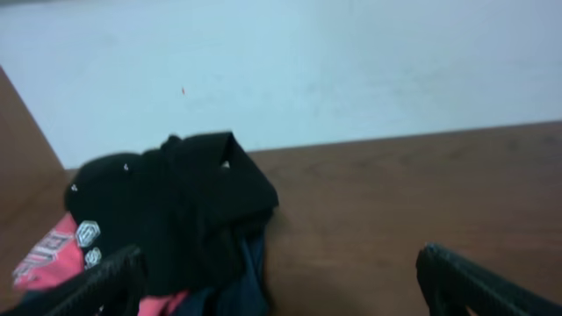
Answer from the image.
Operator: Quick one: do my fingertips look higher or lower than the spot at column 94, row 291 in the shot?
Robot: Higher.
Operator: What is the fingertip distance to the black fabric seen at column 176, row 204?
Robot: Approximately 229 millimeters.
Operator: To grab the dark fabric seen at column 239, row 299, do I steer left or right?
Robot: Left.
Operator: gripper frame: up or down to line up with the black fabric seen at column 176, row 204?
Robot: Down.
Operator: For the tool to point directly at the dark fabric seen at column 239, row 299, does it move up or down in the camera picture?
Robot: Down.
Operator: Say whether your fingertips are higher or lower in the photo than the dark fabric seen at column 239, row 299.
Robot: Higher.
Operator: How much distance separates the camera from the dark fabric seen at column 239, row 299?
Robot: Approximately 304 millimeters.
